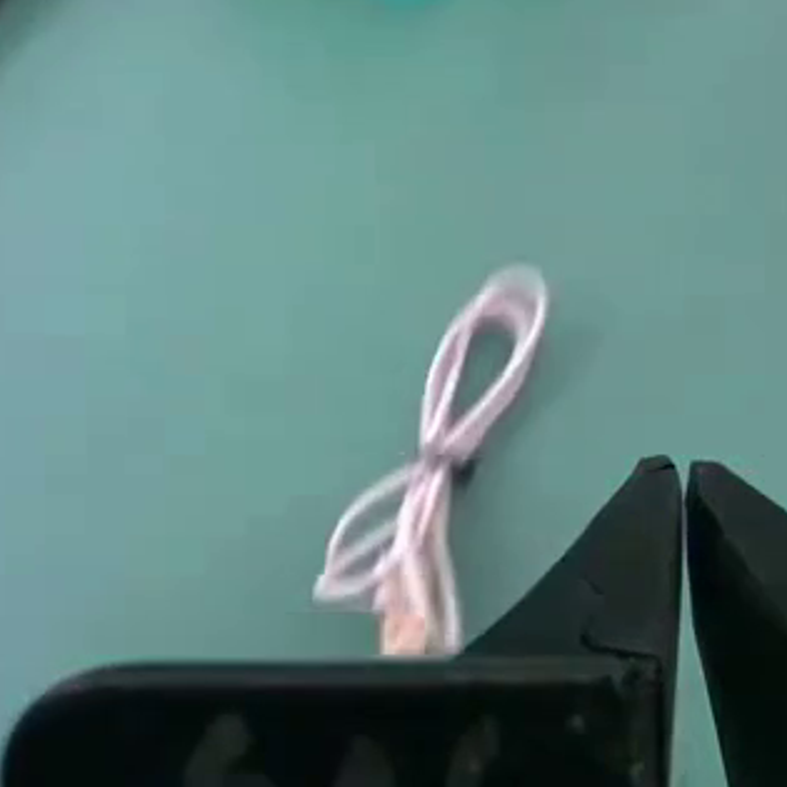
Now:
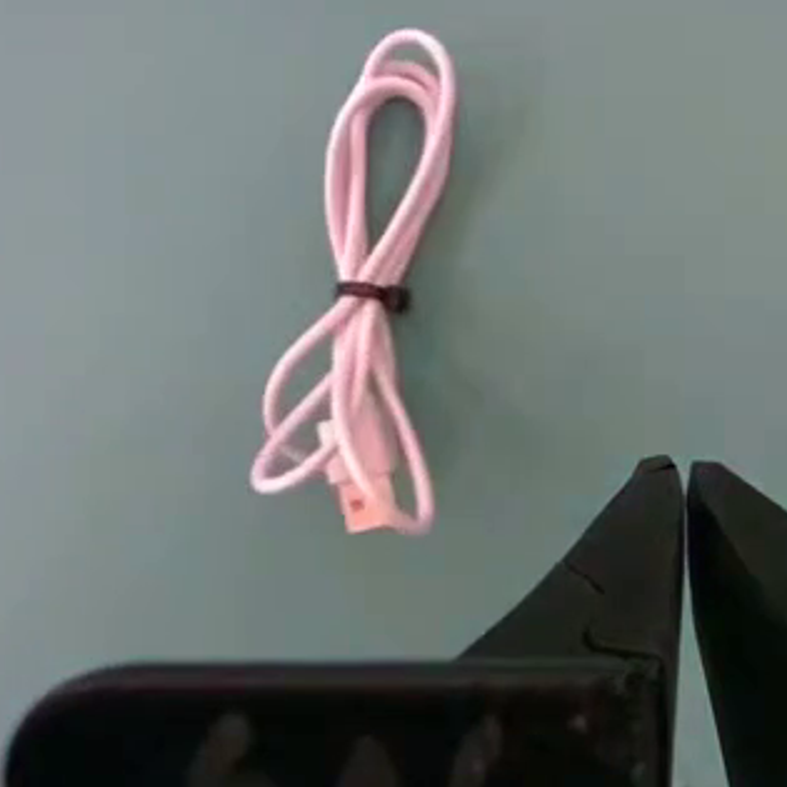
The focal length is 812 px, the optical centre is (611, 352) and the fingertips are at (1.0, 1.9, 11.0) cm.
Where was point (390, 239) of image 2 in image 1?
[470, 422]
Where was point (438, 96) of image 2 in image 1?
[533, 319]
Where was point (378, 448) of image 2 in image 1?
[424, 584]
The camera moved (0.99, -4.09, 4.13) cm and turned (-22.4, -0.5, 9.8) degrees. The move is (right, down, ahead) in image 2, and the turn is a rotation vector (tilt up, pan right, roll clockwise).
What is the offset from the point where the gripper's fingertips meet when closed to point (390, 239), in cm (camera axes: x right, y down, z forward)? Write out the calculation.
In image 1: (470, 422)
Lens distortion: small
With the camera's turn undone = (470, 422) rotated by (22.4, 0.5, -9.8) degrees = (458, 122)
Disparity in y = 122 - 239 = -117 px
Pixels from centre = 122 - 352 = -230 px
Depth = (focal length · move down - pixels from centre · move ahead) / disparity = (812 · (-4.09) - (-230) · 4.13) / (-117) = (-3321.08 - (-949.9)) / (-117) = -2371.18 / (-117) = 20.3 cm
Right of the camera = (x - centre x) · depth / focal length = (390 - 611) · 20.3 / 812 = -5.5 cm
Down from the camera = (y - centre y) · depth / focal length = (239 - 352) · 20.3 / 812 = -2.8 cm
From the fingertips = (right, down, depth) - fingertips = (-5.5, -2.8, 20.3) - (1.0, 1.9, 11.0) = (-6.5, -4.7, 9.3) cm
Is that point where the fingertips would close? no
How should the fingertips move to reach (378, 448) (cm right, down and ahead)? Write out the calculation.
In image 1: (424, 584)
Lens distortion: small
With the camera's turn undone = (424, 584) rotated by (22.4, 0.5, -9.8) degrees = (452, 288)
Disparity in y = 288 - 448 = -160 px
Pixels from centre = 288 - 352 = -64 px
Depth = (focal length · move down - pixels from centre · move ahead) / disparity = (812 · (-4.09) - (-64) · 4.13) / (-160) = (-3321.08 - (-264.32)) / (-160) = -3056.76 / (-160) = 19.1 cm
Right of the camera = (x - centre x) · depth / focal length = (378 - 611) · 19.1 / 812 = -5.5 cm
Down from the camera = (y - centre y) · depth / focal length = (448 - 352) · 19.1 / 812 = 2.3 cm
From the fingertips = (right, down, depth) - fingertips = (-5.5, 2.3, 19.1) - (1.0, 1.9, 11.0) = (-6.5, 0.4, 8.1) cm
Is that point where the fingertips would close? no
